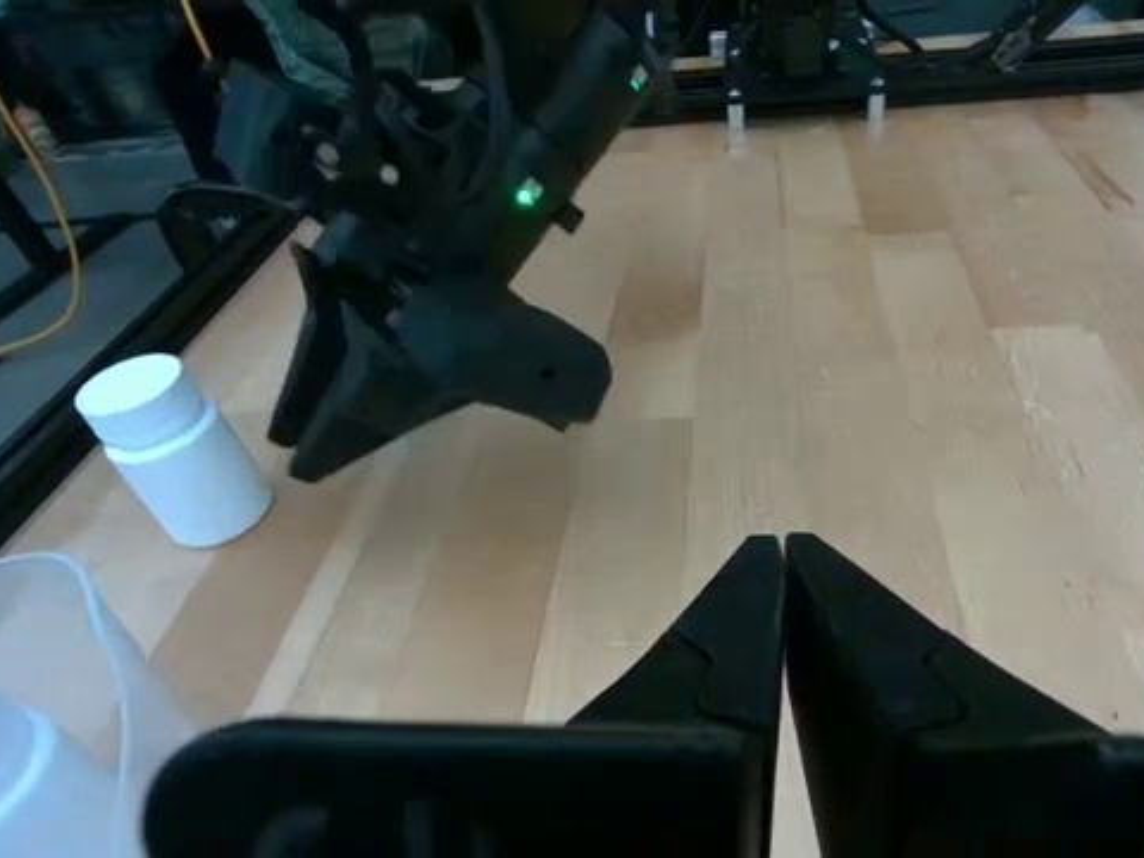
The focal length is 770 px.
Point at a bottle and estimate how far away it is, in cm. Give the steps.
Pixel: (172, 449)
Edges: (112, 368), (239, 532)
Apparent size = sqrt((239 - 112)^2 + (532 - 368)^2) = 207 px
Actual size ≈ 7.6 cm
Distance = focal length * actual size / apparent size = 770 * 7.6 / 207 = 28.3 cm
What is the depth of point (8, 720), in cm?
17.5
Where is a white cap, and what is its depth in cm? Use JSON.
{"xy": [141, 403], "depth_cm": 27.2}
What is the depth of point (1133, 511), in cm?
27.7
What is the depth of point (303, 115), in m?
0.220
